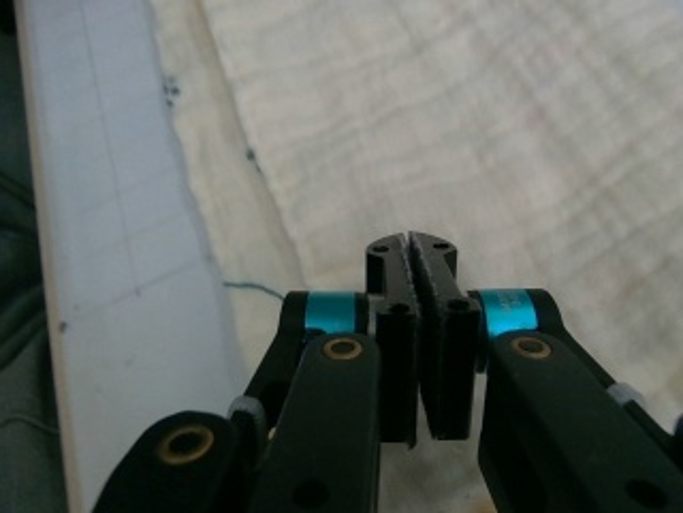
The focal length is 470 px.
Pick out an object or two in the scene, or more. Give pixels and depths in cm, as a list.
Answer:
- cloth (566, 137): 13.7 cm

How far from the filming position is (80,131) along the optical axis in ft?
0.590

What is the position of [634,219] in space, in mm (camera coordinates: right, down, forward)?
(80, -10, 122)

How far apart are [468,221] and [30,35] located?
216 mm

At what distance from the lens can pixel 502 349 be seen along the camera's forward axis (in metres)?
0.069

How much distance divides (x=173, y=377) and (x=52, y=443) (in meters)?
0.135

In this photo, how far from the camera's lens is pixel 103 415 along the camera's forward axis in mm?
128

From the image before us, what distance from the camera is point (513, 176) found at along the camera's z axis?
135 millimetres

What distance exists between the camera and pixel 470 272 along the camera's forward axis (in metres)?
0.125

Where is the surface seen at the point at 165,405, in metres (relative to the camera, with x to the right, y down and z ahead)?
(-0.047, 0.040, 0.125)

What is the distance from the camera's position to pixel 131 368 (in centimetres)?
13.2

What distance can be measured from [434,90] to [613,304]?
87mm

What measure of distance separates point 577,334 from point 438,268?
4.8cm

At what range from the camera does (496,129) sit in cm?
14.3

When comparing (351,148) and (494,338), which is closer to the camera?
(494,338)

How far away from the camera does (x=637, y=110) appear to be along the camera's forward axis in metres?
0.137

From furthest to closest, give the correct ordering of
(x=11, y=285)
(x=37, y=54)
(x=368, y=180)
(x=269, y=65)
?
(x=11, y=285) > (x=37, y=54) > (x=269, y=65) > (x=368, y=180)

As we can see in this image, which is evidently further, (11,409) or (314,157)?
(11,409)
